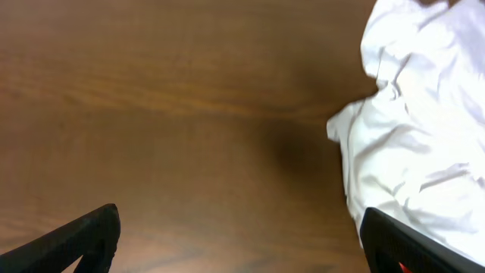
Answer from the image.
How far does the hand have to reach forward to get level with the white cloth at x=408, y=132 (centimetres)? 22.1cm
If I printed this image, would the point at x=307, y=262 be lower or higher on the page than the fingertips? lower
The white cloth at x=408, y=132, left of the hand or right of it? right
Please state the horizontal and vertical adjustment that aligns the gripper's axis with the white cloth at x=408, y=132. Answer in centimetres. right 21.7cm and down 5.7cm
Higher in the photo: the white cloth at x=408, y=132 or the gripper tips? the white cloth at x=408, y=132
